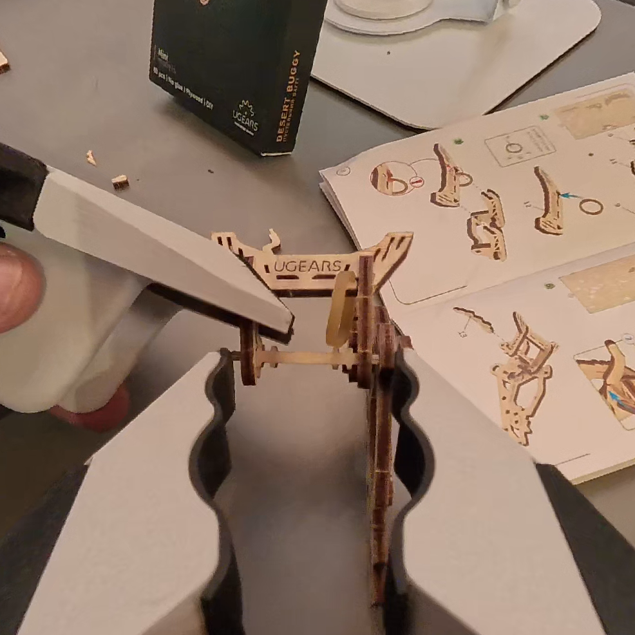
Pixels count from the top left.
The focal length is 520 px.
Input: Next, the distance between pixel 39,521 and pixel 304,37. Give it in cm.
Output: Close to 23.1 cm.
Input: From where this photo was taken, how far away is pixel 39,521 in cm?
Output: Somewhere near 7.5 cm.
Input: depth of pixel 201,588
Give it in cm.
Output: 6.4 cm or so.
Input: What depth does the camera see pixel 304,37 at in cm?
Output: 24.9 cm or so.
Input: Where along the depth axis is pixel 70,436, counting from the camera in cm?
Output: Around 18.7 cm.
Input: Please identify which of pixel 448,556 and pixel 485,88 is nearest the camera.
Output: It looks like pixel 448,556 is nearer.
Input: What's the depth of pixel 169,129 in this frame in cm?
Output: Roughly 30.2 cm from the viewpoint.
Input: What's the straight distance from pixel 448,556 over to pixel 169,129 in cm?
Output: Roughly 28.4 cm in a straight line.
